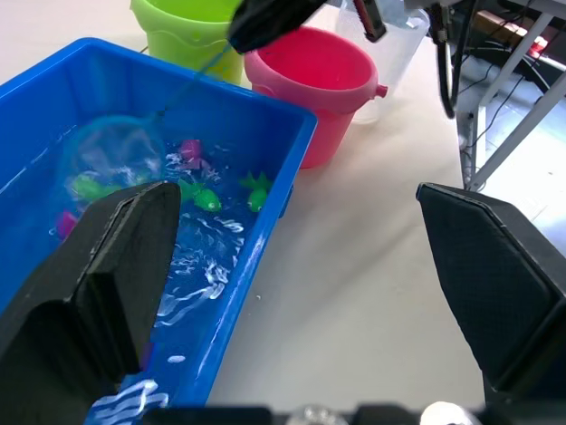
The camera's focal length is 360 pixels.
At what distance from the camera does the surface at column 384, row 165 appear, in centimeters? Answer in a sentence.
From the viewpoint of this photo, the surface at column 384, row 165 is 37.9 cm away.
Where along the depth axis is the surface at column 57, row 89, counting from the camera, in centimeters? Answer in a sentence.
The depth of the surface at column 57, row 89 is 25.0 cm.
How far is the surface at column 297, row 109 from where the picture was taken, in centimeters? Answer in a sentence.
In camera coordinates, the surface at column 297, row 109 has a depth of 25.7 cm.
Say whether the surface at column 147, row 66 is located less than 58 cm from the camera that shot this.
Yes.
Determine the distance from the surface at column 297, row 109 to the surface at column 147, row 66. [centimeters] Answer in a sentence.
The surface at column 297, row 109 and the surface at column 147, row 66 sit about 11.7 cm from each other.
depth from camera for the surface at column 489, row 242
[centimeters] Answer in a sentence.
The z-distance from the camera to the surface at column 489, row 242 is 6.9 cm.
